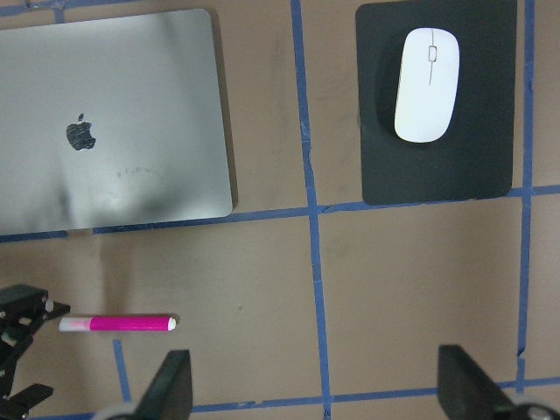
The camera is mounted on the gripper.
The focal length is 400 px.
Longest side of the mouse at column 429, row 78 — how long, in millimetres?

about 112 mm

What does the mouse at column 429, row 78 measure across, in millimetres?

about 58 mm

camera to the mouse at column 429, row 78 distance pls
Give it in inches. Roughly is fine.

about 16 in

